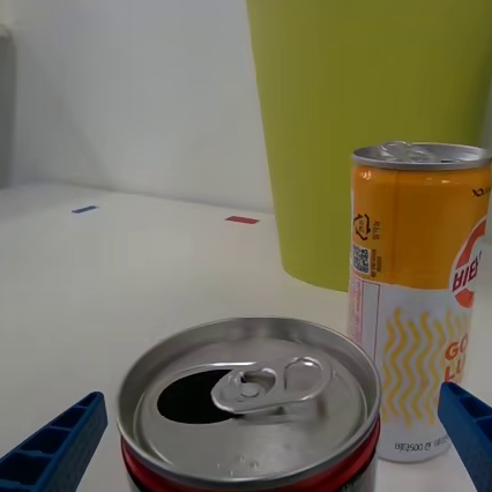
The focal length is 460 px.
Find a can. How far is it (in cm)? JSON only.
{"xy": [418, 230], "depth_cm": 15.9}
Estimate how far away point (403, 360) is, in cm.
17.7
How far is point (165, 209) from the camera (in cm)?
61.9
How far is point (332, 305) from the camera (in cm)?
34.5
